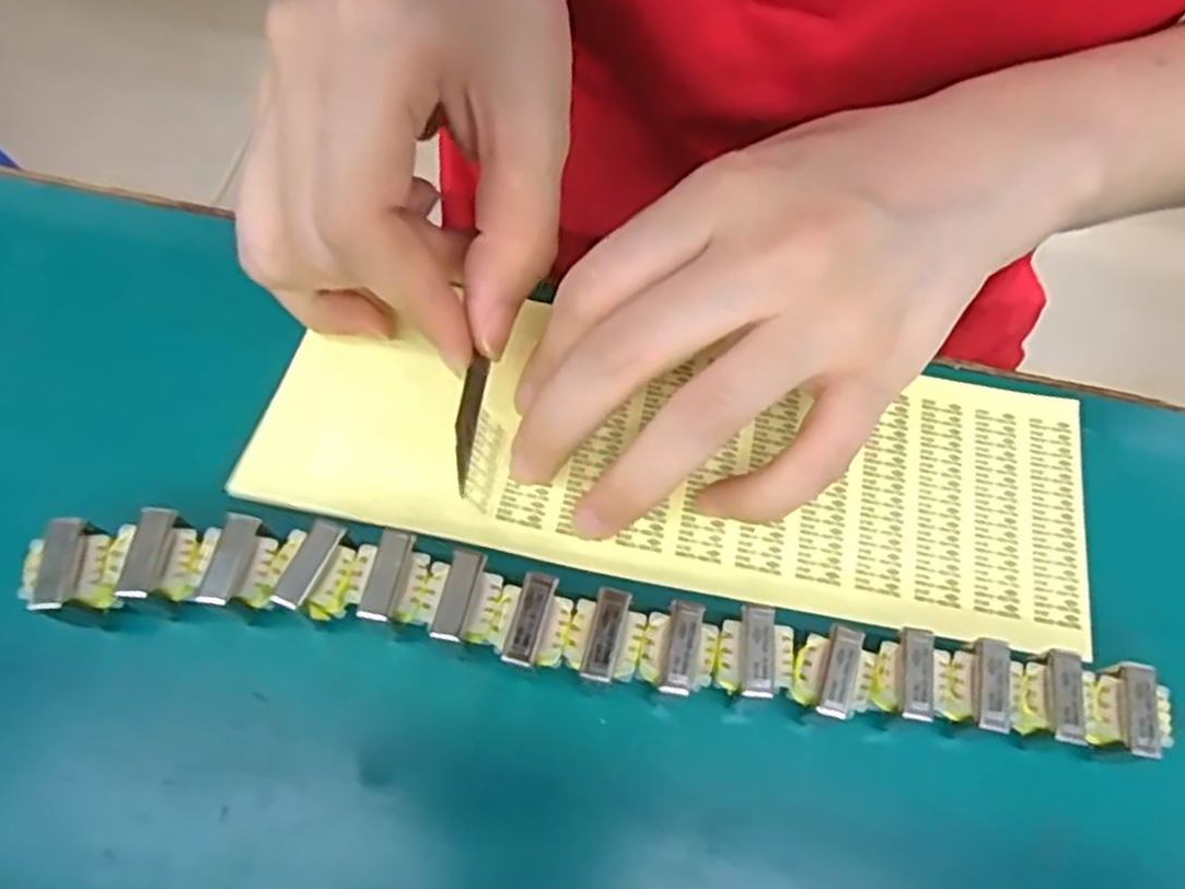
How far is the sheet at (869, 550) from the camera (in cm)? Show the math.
Edge pixels: (274, 390), (1088, 534)
Actual span ≈ 21.8 cm
Apparent span = √((1088 - 274)² + (534 - 390)²) = 827 px
Focal length ≈ 830 px
Distance from the camera = focal length · actual span / apparent span = 830 · 21.8 / 827 = 21.9 cm
